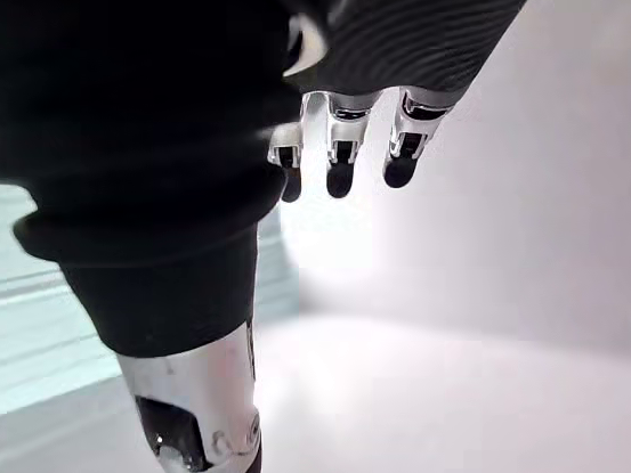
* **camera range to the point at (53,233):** 0.060 meters
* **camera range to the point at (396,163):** 0.173 meters
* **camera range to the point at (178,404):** 0.093 meters
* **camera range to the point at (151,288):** 0.068 meters
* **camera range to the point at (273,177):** 0.069 meters
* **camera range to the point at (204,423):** 0.103 meters
